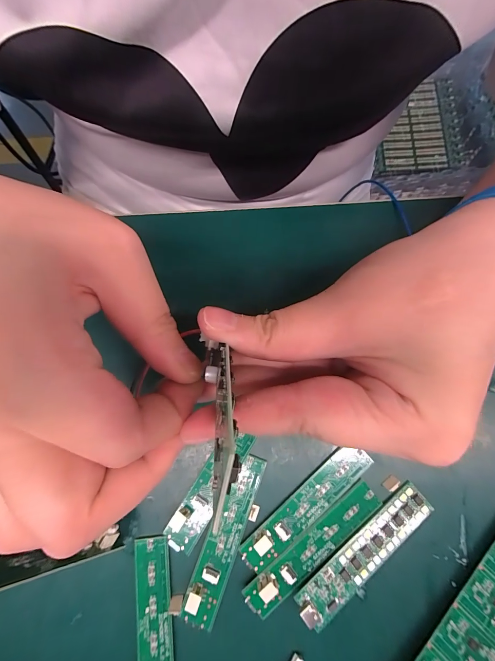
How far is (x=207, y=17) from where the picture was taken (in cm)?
14.4

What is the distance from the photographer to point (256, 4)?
137 mm

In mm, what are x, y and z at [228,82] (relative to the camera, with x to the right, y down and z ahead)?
(-10, -129, 158)

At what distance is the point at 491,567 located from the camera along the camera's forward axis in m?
0.151

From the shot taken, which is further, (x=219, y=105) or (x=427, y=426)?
(x=219, y=105)

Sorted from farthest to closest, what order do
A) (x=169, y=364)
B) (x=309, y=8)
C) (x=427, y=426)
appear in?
(x=309, y=8) → (x=169, y=364) → (x=427, y=426)

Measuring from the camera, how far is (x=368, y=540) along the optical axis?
0.511 ft

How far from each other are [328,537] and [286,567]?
0.086 feet

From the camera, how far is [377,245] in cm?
20.3

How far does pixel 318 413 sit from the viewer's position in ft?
0.297

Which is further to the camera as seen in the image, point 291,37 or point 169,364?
point 291,37

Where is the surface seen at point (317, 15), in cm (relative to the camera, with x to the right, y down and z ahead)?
(3.1, -13.8, 13.3)

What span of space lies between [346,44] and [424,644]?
0.284 m

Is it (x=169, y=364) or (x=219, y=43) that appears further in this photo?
(x=219, y=43)

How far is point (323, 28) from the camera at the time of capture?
0.445ft

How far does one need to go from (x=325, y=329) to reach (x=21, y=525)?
3.99 inches

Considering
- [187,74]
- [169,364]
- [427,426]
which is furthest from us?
[187,74]

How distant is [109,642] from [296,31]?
30.8 cm

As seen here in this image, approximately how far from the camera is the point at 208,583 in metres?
0.154

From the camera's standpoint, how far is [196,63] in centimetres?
15.5

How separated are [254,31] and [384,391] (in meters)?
0.172

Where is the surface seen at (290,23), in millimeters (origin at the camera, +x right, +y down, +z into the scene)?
(19, -139, 137)

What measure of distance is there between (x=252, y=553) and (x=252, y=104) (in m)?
0.236
